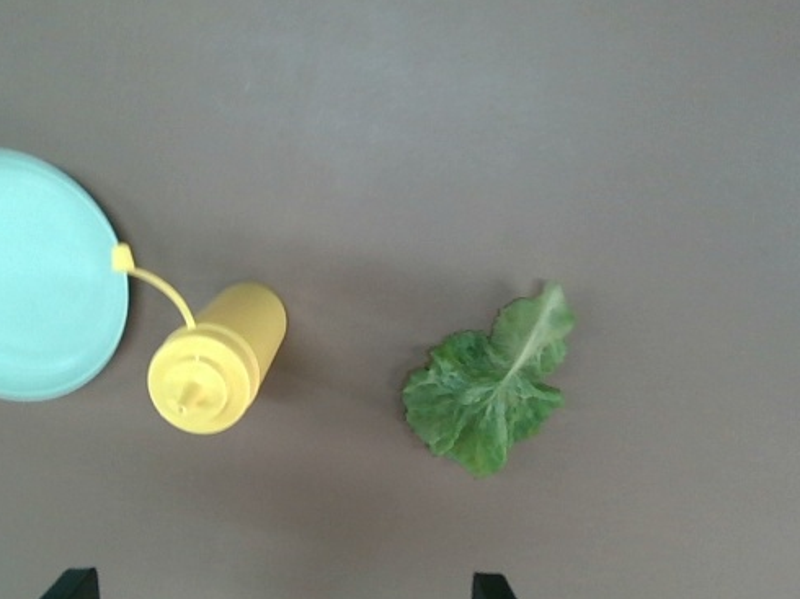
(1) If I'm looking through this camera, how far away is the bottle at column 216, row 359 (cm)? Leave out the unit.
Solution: 36.2
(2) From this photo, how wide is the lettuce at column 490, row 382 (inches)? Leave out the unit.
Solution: 4.1
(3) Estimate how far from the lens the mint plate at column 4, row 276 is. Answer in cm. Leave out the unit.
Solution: 52.1
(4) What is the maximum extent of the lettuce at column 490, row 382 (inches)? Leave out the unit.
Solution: 6.3
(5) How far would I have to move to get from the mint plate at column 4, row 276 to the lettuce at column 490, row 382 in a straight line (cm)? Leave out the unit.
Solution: 41.0
